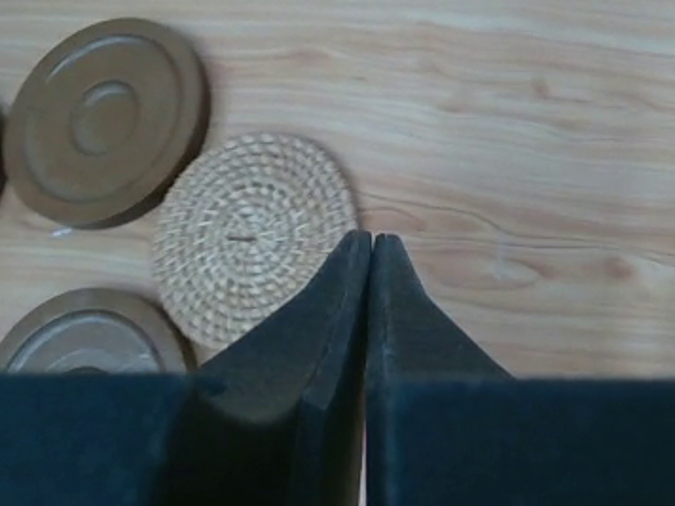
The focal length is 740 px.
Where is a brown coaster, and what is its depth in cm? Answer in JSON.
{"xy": [109, 116], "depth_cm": 36.4}
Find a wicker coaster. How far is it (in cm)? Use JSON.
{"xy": [260, 207], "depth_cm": 32.6}
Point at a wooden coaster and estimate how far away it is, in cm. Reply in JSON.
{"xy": [91, 330], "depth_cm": 33.1}
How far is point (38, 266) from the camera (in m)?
0.353
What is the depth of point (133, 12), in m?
0.393
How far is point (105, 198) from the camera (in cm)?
34.5
